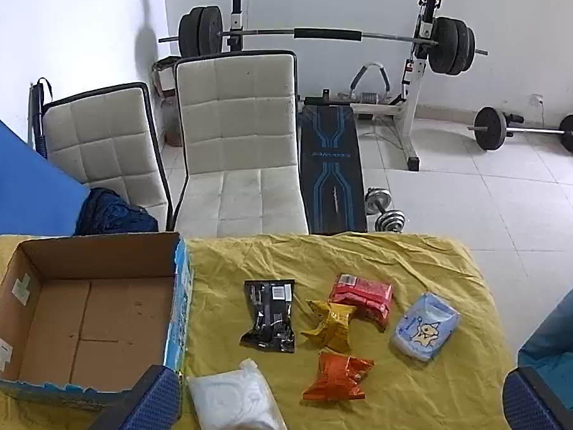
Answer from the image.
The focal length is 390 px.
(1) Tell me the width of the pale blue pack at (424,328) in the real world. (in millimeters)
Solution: 75 millimeters
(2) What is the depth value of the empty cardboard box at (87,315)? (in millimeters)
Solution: 546 millimeters
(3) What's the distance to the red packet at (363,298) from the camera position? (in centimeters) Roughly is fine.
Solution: 60 centimeters
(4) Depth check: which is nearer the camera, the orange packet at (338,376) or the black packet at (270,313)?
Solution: The orange packet
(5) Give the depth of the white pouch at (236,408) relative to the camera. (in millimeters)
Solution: 452 millimeters
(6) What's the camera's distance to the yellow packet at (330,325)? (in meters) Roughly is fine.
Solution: 0.55 meters
